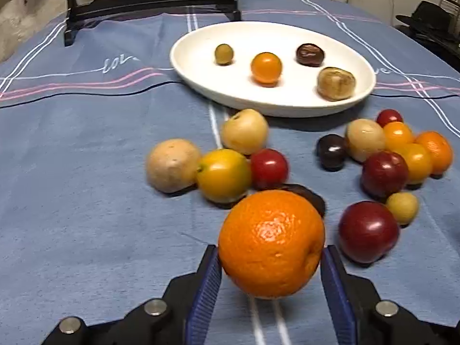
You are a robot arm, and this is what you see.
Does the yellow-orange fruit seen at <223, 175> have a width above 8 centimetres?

No

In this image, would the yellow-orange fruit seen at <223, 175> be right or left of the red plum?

Left

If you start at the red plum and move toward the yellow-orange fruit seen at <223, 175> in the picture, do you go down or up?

Up

